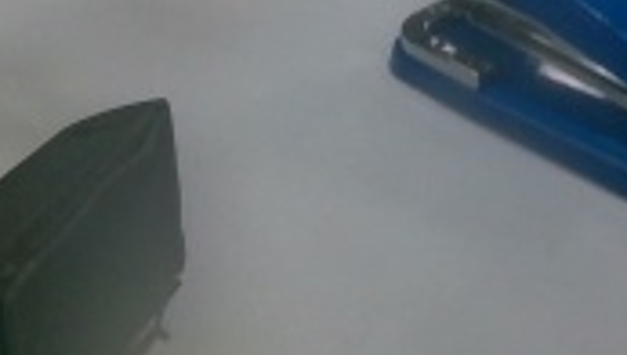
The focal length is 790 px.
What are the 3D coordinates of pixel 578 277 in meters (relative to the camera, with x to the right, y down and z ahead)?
(0.068, 0.026, 0.199)

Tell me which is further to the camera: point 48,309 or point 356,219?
point 356,219

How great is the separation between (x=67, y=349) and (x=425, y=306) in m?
0.137

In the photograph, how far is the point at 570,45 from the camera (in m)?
0.226

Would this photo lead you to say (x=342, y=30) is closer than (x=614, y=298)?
No

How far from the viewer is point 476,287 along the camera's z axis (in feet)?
0.665

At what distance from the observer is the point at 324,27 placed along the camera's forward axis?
316 mm

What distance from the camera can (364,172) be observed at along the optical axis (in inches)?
9.62

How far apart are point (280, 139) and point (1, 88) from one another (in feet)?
0.387

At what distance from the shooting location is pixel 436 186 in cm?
23.4

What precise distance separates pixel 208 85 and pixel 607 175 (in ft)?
0.483

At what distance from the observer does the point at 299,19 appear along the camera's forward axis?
32.4 cm

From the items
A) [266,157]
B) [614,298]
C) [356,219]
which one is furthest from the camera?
[266,157]

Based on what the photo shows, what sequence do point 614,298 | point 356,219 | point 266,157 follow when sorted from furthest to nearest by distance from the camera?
point 266,157, point 356,219, point 614,298

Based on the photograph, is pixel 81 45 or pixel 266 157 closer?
pixel 266 157

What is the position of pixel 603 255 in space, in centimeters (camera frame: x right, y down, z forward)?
(7.7, 2.1, 20.3)

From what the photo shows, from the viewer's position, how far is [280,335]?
203 mm

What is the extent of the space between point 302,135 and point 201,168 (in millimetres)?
33

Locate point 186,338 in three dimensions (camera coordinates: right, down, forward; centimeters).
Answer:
(-3.0, 3.9, 20.8)

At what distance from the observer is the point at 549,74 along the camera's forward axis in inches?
9.34

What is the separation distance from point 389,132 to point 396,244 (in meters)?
0.050

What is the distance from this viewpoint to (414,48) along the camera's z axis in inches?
10.57

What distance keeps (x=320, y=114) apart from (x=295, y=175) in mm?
32
